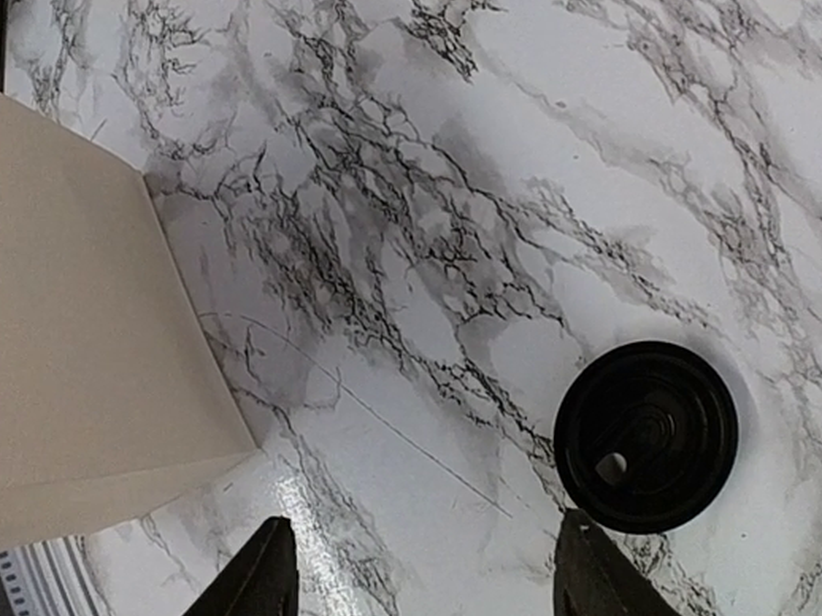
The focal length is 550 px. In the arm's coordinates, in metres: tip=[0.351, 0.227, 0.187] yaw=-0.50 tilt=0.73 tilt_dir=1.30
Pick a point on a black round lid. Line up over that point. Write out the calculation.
Black round lid: pixel (648, 435)
Spot straight below the gripper: (492, 457)
Error right in the picture ≈ 0.078 m
Error up in the picture ≈ 0.007 m
Picture right, in the arm's axes = (cos(yaw), sin(yaw)) = (cos(-0.50), sin(-0.50)) = (0.878, -0.479)
Picture up, in the arm's axes = (-sin(yaw), cos(yaw)) = (0.479, 0.878)
Move = error right * picture right + error up * picture up = 0.078 * (0.878, -0.479) + 0.007 * (0.479, 0.878) = (0.072, -0.031) m
Goal = tip + move = (0.351, 0.227) + (0.072, -0.031) = (0.423, 0.196) m
Distance to move = sqrt(0.072^2 + (-0.031)^2) = 0.078 m
Lined up already (within 0.02 m)? 0.078 >= 0.02, so no
